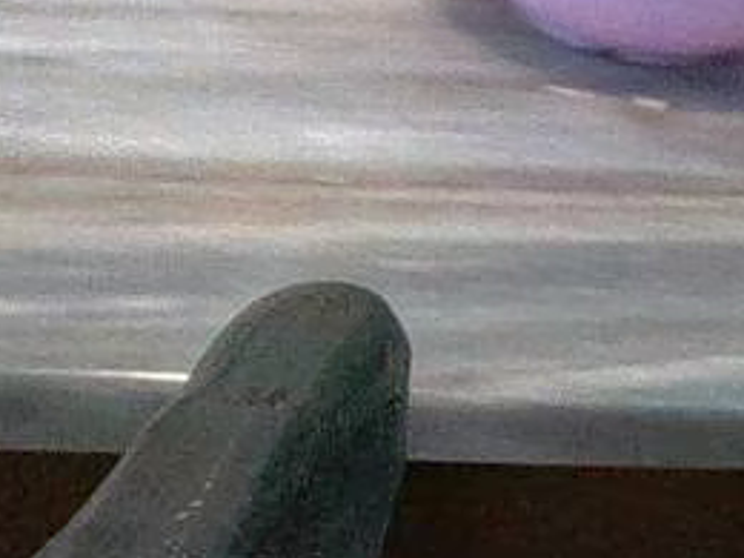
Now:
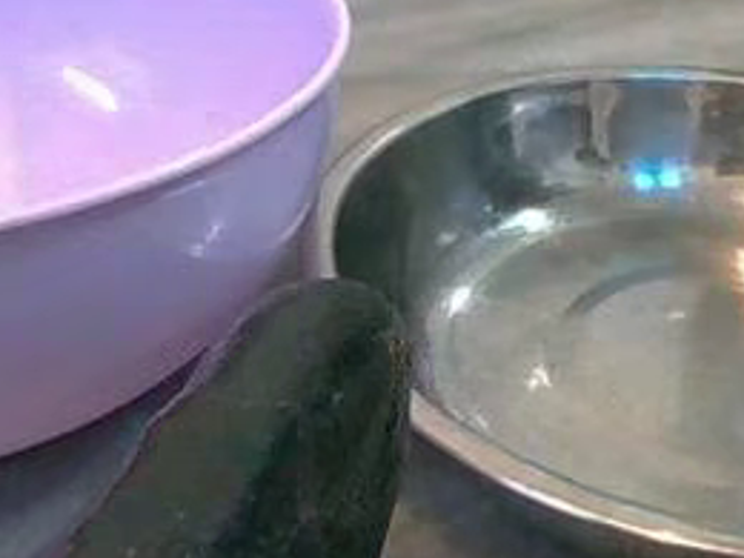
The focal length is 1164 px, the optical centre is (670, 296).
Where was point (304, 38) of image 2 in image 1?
out of view
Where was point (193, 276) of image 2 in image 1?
out of view
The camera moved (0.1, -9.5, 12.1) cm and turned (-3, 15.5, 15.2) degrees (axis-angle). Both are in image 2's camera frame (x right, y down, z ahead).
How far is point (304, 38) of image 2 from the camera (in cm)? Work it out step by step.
Same point in image 1: out of view, so can't triangulate
Depth by eye: about 22.1 cm
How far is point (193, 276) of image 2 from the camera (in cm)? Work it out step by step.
Same point in image 1: out of view, so can't triangulate
Depth by eye: about 16.1 cm
